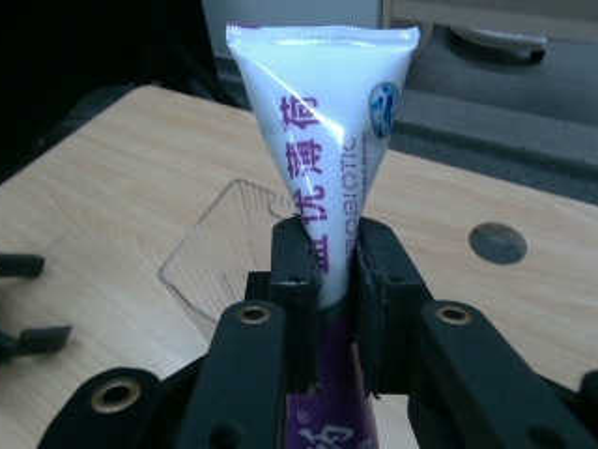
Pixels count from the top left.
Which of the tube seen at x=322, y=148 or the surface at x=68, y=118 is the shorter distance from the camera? the tube seen at x=322, y=148
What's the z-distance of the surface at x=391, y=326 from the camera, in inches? roughly 3.0 inches
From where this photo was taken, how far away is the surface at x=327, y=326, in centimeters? roughly 9.4 centimeters
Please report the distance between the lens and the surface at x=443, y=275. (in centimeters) roughly 35.9 centimeters
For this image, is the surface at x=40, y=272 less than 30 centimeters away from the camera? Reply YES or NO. NO
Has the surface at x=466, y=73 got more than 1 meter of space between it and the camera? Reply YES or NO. YES
